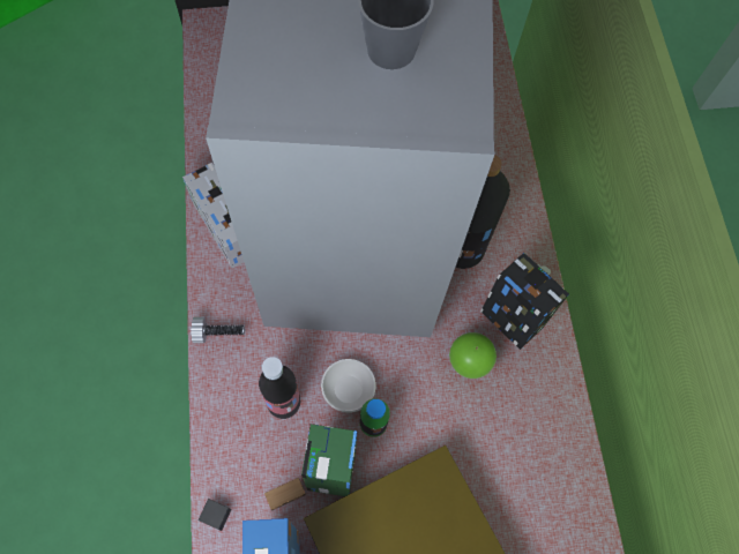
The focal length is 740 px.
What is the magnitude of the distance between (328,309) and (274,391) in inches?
7.18

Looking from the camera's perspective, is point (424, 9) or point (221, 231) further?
point (221, 231)

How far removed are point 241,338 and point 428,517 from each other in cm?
46.0

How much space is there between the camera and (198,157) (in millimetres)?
1498

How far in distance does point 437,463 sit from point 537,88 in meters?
1.015

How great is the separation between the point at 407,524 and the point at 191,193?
70.6 centimetres

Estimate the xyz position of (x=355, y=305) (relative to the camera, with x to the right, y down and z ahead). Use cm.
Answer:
(-2.4, 4.7, 123.3)

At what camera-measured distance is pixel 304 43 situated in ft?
2.754

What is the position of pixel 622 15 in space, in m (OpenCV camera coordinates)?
(0.440, -0.455, 1.312)

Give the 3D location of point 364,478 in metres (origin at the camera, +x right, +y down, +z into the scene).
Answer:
(-0.009, 0.344, 1.266)

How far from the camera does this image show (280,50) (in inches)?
32.86

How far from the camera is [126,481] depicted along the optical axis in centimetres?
201.3

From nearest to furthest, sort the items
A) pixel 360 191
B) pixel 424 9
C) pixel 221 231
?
1. pixel 424 9
2. pixel 360 191
3. pixel 221 231

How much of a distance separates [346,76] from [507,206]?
28.44 inches

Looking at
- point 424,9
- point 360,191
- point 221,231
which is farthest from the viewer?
point 221,231

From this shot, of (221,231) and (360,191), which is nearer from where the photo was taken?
(360,191)

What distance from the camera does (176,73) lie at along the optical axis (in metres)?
2.541

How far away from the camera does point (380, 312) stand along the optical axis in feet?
4.124

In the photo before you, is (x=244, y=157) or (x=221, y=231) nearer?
(x=244, y=157)

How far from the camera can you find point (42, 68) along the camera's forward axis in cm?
253.3

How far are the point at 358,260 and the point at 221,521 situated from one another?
0.495 meters

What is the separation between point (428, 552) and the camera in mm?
1146

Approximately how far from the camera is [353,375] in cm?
132.9
